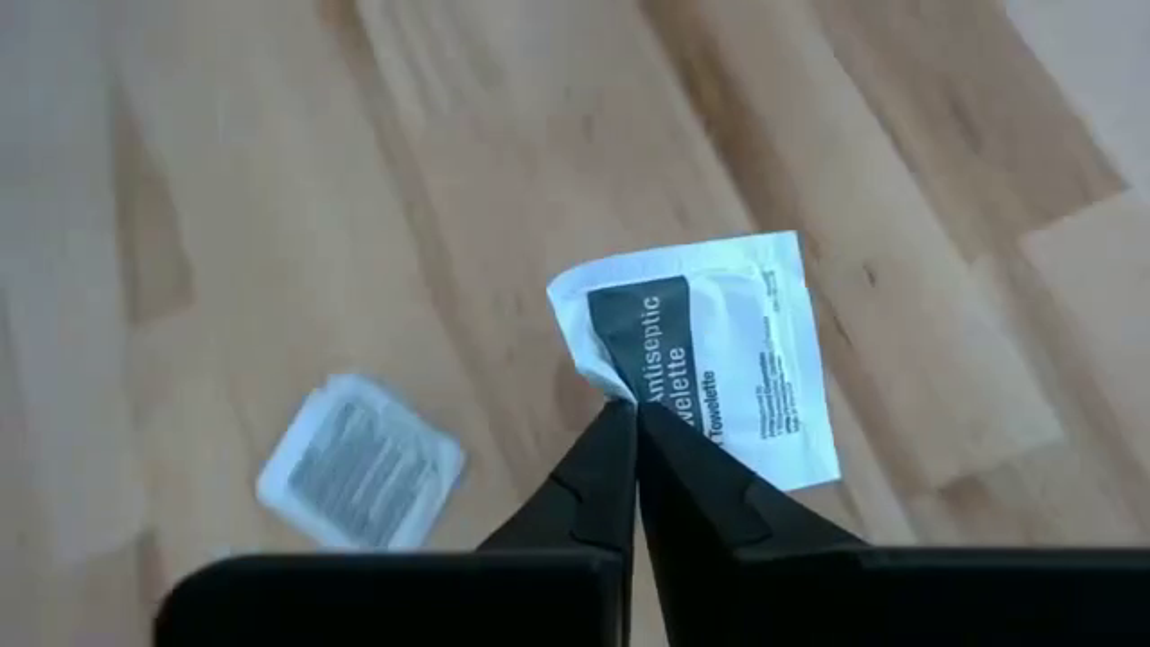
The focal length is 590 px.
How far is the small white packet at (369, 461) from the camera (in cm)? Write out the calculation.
Actual size ≈ 5.1 cm
Endpoints: (320, 541), (405, 404)
Size in pixels = √((405 - 320)² + (541 - 404)²) = 161 px
Depth = focal length × actual size / size in pixels = 590 × 5.1 / 161 = 18.7 cm
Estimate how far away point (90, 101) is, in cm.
23.2
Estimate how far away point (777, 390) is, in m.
0.121
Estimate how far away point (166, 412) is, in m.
0.202
